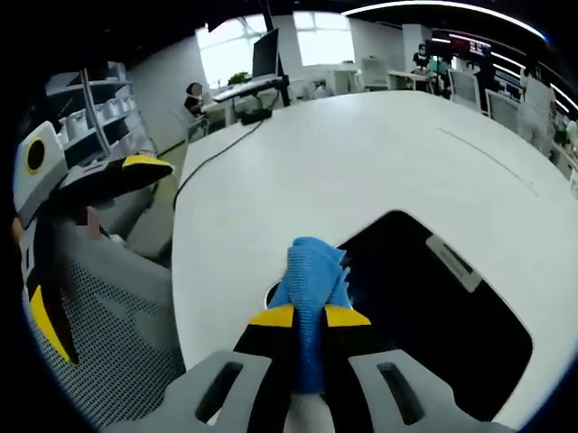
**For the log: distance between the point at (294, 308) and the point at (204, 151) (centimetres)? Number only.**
45.6

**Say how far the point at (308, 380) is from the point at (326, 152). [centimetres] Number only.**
29.0

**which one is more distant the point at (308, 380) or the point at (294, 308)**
point at (294, 308)

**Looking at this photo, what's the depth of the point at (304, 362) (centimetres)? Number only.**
7.6

